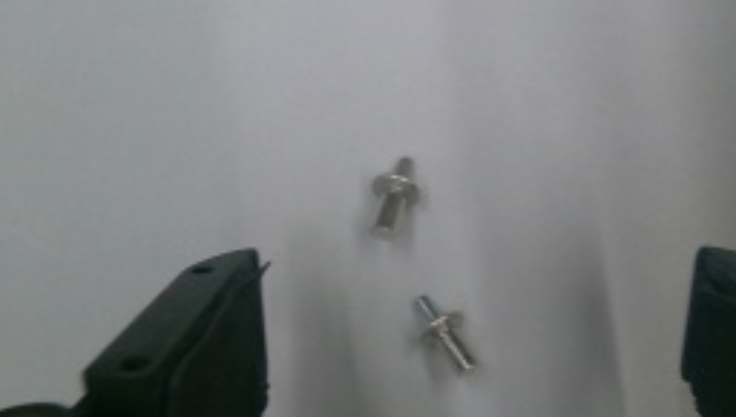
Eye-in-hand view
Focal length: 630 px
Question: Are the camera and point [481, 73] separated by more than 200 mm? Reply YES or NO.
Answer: NO

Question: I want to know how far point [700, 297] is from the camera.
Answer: 85 mm

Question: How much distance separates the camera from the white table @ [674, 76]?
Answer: 118 mm

